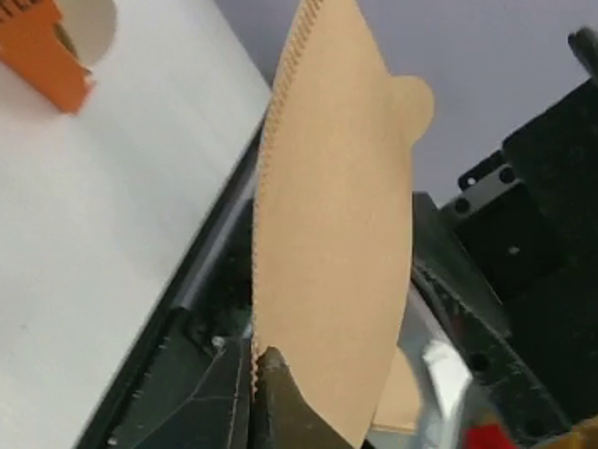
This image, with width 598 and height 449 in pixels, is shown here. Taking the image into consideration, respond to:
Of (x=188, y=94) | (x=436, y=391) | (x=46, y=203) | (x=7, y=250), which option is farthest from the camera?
(x=436, y=391)

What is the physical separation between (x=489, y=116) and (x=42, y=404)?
61.8 centimetres

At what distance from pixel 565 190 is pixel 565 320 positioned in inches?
1.81

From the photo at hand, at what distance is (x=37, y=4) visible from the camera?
44.3 centimetres

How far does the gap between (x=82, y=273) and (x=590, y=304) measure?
42.4 centimetres

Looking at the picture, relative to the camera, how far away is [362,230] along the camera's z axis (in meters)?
0.176

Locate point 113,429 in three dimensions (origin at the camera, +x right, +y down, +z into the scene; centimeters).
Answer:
(-15.9, 17.5, 53.7)

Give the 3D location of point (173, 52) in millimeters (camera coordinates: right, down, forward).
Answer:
(-133, -180, 698)

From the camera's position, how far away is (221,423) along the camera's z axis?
94 millimetres

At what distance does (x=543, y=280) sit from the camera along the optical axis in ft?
0.773

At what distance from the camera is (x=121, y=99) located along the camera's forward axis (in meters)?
0.623

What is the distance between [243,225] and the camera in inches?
28.33

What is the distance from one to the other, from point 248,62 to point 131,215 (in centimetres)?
29.4

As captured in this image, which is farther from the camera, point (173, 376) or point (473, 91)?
point (473, 91)

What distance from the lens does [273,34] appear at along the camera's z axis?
33.31 inches

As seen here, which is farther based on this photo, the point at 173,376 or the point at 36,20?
the point at 173,376

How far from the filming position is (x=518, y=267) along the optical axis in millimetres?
245

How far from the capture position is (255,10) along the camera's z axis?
0.832 metres

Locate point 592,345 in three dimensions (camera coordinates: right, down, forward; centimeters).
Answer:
(10.1, 4.2, 23.1)

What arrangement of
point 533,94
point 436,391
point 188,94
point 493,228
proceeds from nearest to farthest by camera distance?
point 493,228 < point 188,94 < point 533,94 < point 436,391

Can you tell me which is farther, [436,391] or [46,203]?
[436,391]

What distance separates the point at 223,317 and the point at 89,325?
0.530ft

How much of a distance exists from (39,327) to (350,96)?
16.39 inches
